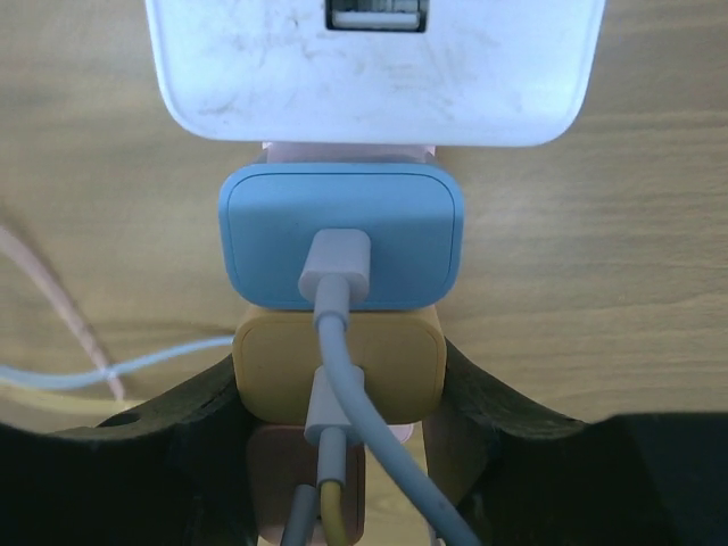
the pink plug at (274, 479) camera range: 10.3 centimeters
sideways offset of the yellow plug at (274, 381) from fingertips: left by 1.4 centimeters
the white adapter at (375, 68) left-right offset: right by 0.7 centimeters
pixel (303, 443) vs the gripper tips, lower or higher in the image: lower
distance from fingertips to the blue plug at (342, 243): 7.1 centimeters
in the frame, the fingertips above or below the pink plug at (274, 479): above
